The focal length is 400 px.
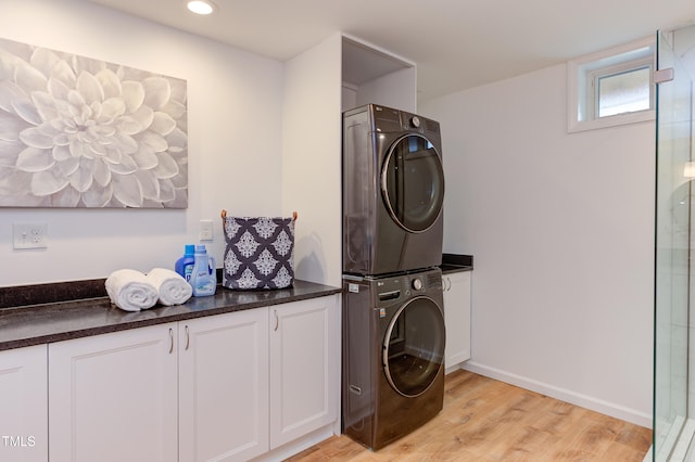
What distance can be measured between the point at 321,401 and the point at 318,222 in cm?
100

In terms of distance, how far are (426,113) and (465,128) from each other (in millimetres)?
448

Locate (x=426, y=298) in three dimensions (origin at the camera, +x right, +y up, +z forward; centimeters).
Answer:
(46, -40, 233)

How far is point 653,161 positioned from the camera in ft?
7.53

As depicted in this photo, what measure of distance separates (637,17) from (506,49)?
650 millimetres

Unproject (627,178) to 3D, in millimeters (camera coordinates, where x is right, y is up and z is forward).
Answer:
(1681, 317, 2400)

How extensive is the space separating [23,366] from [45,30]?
145 centimetres

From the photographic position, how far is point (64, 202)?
1.80 metres

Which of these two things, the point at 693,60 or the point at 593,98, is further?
the point at 593,98

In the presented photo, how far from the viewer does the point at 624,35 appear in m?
2.24

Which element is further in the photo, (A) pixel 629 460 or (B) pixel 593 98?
(B) pixel 593 98

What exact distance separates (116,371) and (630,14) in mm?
2854

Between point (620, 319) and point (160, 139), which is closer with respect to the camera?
point (160, 139)

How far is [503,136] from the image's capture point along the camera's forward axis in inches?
117

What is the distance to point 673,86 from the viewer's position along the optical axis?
5.76ft

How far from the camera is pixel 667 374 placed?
5.83 feet

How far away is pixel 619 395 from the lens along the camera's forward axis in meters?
2.45

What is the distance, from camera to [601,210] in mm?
2508

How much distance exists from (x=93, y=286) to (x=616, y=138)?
9.89ft

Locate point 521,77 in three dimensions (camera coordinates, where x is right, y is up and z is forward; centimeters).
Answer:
(125, 110, 286)

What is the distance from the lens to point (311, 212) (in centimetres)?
242
